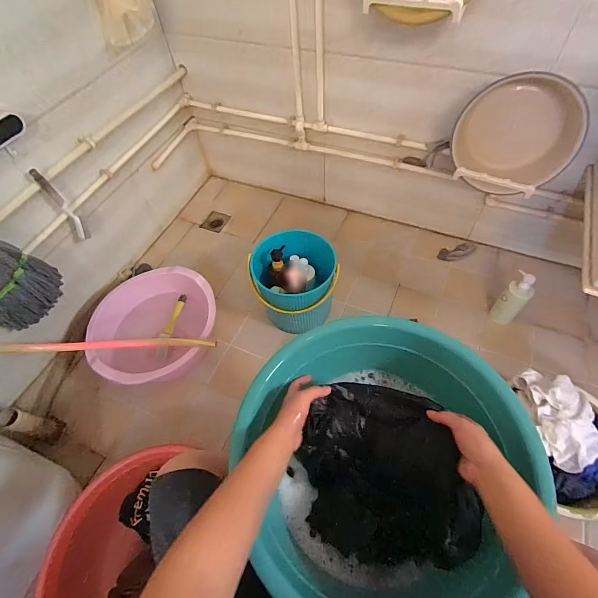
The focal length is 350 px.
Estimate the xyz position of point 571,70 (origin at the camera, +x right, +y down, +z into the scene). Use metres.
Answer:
(0.648, -0.543, 0.827)

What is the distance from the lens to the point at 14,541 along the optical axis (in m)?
0.682

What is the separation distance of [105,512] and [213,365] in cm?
46.4

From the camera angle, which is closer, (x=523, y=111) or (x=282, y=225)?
(x=523, y=111)

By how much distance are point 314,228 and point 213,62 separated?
2.271 feet

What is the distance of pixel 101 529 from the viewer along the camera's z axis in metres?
0.794

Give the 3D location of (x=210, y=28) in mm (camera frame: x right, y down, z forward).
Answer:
(-293, -898, 1155)

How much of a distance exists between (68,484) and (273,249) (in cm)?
78.9

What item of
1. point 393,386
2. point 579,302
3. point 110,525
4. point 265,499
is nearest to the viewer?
point 265,499

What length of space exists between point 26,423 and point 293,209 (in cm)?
115.1

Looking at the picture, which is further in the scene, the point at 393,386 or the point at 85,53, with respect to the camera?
the point at 85,53

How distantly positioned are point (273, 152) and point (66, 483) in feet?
4.243

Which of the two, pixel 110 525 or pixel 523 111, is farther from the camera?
pixel 523 111

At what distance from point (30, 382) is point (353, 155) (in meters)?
1.327

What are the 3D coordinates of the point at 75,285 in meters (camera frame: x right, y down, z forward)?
(-0.747, -0.046, 1.161)

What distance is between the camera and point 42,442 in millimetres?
977

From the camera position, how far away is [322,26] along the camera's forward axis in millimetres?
985

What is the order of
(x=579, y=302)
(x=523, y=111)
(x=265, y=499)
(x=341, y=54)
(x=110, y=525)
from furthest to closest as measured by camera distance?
1. (x=579, y=302)
2. (x=341, y=54)
3. (x=523, y=111)
4. (x=110, y=525)
5. (x=265, y=499)

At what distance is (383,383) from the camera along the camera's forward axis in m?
0.677

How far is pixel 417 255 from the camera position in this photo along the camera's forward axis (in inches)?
51.64

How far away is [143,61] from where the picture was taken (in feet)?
3.812

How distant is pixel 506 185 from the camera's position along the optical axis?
36.42 inches

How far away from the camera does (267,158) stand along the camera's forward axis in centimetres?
147.9
